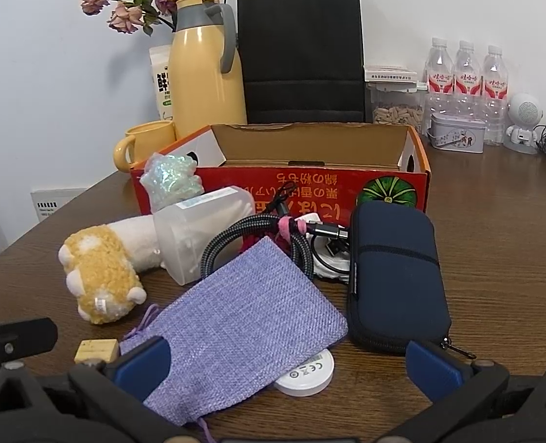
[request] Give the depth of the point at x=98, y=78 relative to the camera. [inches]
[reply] 36.4 inches
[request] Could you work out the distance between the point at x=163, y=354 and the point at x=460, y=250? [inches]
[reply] 11.9 inches
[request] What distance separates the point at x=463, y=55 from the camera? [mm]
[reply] 640 millimeters
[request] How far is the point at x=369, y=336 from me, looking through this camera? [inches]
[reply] 8.2 inches
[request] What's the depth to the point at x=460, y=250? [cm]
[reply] 32.1 centimeters
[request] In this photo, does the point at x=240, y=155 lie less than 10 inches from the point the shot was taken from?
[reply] no
